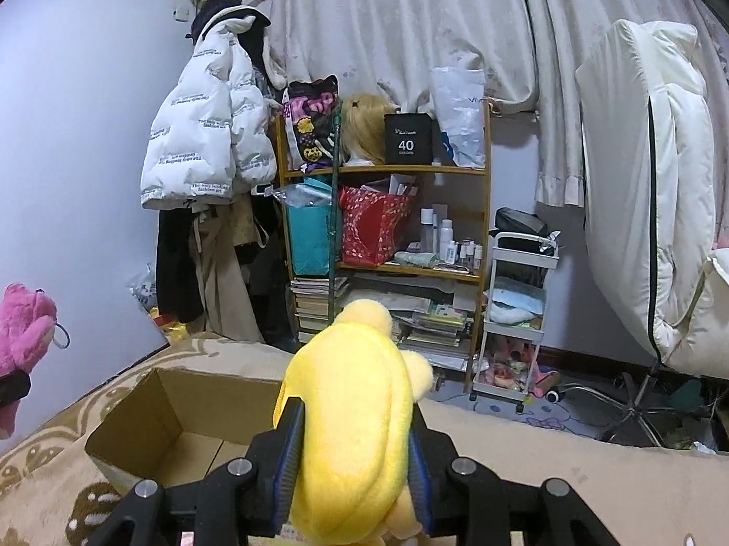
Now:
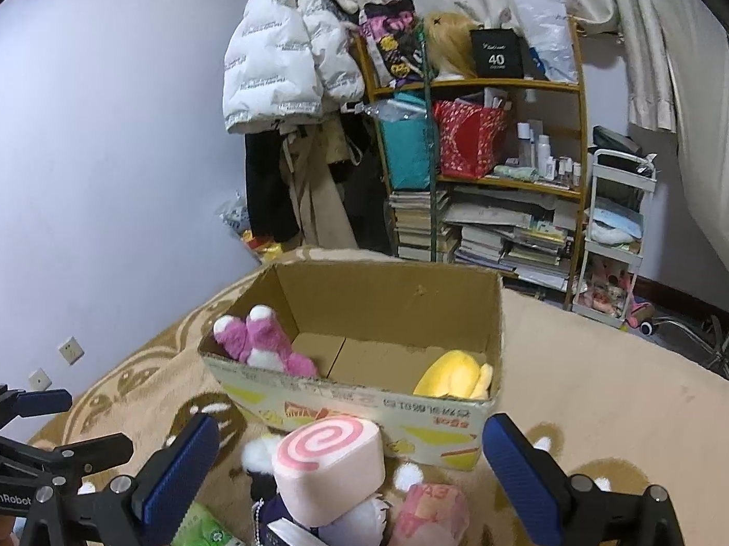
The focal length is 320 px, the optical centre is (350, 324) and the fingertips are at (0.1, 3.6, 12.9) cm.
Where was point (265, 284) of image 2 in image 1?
[148, 386]
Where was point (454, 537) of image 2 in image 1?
out of view
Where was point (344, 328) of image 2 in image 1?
[222, 432]
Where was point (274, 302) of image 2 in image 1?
[158, 403]
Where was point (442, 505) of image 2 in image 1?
out of view
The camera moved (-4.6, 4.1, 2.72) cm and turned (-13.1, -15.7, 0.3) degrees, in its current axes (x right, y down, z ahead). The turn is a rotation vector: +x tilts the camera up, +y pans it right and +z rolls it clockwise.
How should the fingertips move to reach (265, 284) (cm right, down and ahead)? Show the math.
Same point in image 1: (148, 386)
Lens distortion: too large to triangulate
Depth ≈ 34.1 cm
Right of the camera ≈ -9.4 cm
Down from the camera ≈ -4.5 cm
From the fingertips = (right, down, depth) − fingertips = (-9.4, -4.5, 34.1) − (0.1, 3.6, 12.9) = (-9.5, -8.1, 21.2) cm
Between the fingers? no
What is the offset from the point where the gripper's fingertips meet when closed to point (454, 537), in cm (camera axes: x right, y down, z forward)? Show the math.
Same point in image 1: out of view, so can't triangulate
Depth ≈ 18.7 cm
Right of the camera ≈ 7.6 cm
Down from the camera ≈ 15.6 cm
From the fingertips = (right, down, depth) − fingertips = (7.6, 15.6, 18.7) − (0.1, 3.6, 12.9) = (7.5, 12.0, 5.8) cm
Between the fingers? no
